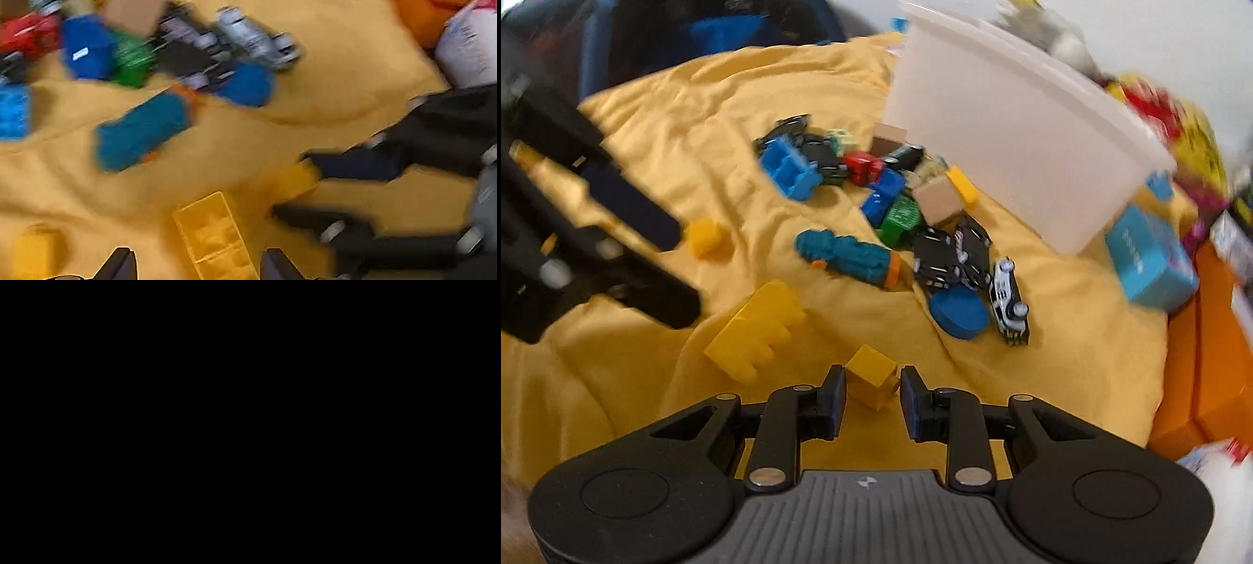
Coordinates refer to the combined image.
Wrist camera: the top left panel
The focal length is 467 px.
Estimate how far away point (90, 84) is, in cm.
26.6
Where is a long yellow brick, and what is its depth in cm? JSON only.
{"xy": [217, 251], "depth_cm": 19.9}
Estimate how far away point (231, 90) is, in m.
0.279
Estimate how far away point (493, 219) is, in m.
0.144
